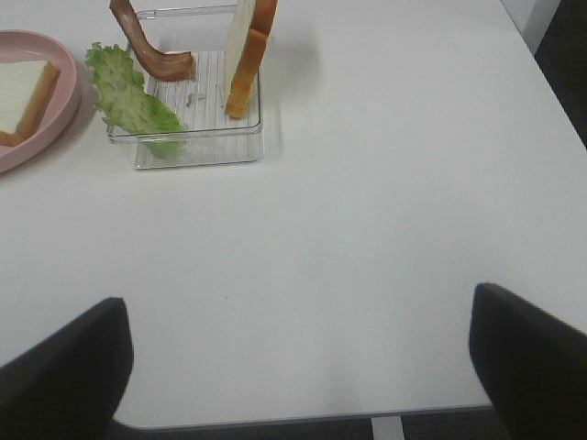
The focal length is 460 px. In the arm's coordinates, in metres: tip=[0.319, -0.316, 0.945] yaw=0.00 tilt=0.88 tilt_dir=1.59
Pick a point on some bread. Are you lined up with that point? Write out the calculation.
Bread: at (251, 25)
Going straight down, the gripper lands at: (295, 407)
Error right in the image ~ -0.033 m
Error up in the image ~ 0.282 m
Image right, in the arm's axes = (cos(yaw), sin(yaw)) = (cos(0.00), sin(0.00)) = (1.000, 0.000)
Image up, in the arm's axes = (-sin(yaw), cos(yaw)) = (0.000, 1.000)
Move = error right * image right + error up * image up = -0.033 * (1.000, 0.000) + 0.282 * (0.000, 1.000) = (-0.033, 0.282) m
Goal = tip + move = (0.319, -0.316) + (-0.033, 0.282) = (0.286, -0.034) m
Distance to move = sqrt((-0.033)**2 + 0.282**2) = 0.284 m
Lined up (within 0.02 m)? 0.284 >= 0.02, so no
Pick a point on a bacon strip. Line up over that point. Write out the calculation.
Bacon strip: at (163, 66)
Going straight down, the gripper lands at: (295, 407)
Error right in the image ~ -0.136 m
Error up in the image ~ 0.335 m
Image right, in the arm's axes = (cos(yaw), sin(yaw)) = (cos(0.00), sin(0.00)) = (1.000, 0.000)
Image up, in the arm's axes = (-sin(yaw), cos(yaw)) = (0.000, 1.000)
Move = error right * image right + error up * image up = -0.136 * (1.000, 0.000) + 0.335 * (0.000, 1.000) = (-0.136, 0.335) m
Goal = tip + move = (0.319, -0.316) + (-0.136, 0.335) = (0.183, 0.019) m
Distance to move = sqrt((-0.136)**2 + 0.335**2) = 0.362 m
Lined up already (within 0.02 m)? 0.362 >= 0.02, so no
